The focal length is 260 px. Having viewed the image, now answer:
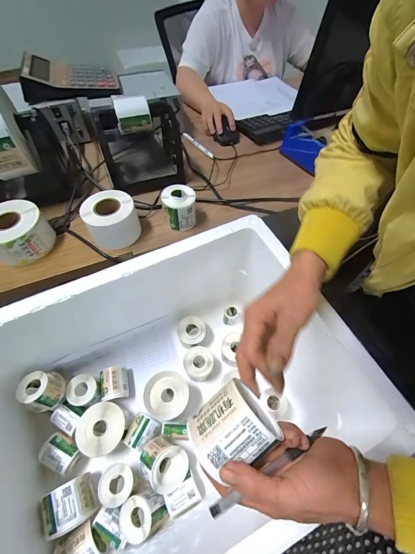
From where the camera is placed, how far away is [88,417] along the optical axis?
1.640 feet

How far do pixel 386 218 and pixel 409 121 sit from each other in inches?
3.45

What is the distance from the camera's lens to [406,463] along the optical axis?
0.652 ft

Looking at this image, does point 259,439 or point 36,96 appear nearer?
point 259,439

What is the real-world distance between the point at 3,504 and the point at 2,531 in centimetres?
3.5

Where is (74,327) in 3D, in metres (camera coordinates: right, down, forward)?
(-0.239, 0.091, 0.458)

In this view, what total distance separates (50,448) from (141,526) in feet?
0.691

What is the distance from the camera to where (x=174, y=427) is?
519 millimetres

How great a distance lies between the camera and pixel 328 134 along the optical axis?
670mm

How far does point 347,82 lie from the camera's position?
28.41 inches

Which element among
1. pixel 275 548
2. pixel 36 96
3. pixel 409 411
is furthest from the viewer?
pixel 36 96

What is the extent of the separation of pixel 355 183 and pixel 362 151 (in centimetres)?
5.4

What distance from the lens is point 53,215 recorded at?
494 mm

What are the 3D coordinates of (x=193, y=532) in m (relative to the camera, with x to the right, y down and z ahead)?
(-0.019, 0.333, 0.334)

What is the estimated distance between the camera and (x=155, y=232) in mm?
486

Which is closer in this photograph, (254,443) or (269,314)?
(254,443)

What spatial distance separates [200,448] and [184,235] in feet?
1.169

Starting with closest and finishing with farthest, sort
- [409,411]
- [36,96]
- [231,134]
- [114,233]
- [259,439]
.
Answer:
[259,439], [409,411], [114,233], [36,96], [231,134]

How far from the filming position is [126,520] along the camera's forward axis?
1.397 feet

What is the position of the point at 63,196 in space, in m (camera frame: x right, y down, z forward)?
(-0.286, -0.159, 0.507)

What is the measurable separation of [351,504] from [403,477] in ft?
0.149

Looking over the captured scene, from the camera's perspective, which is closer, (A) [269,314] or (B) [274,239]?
(A) [269,314]

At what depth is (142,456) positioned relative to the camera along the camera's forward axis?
1.571 feet
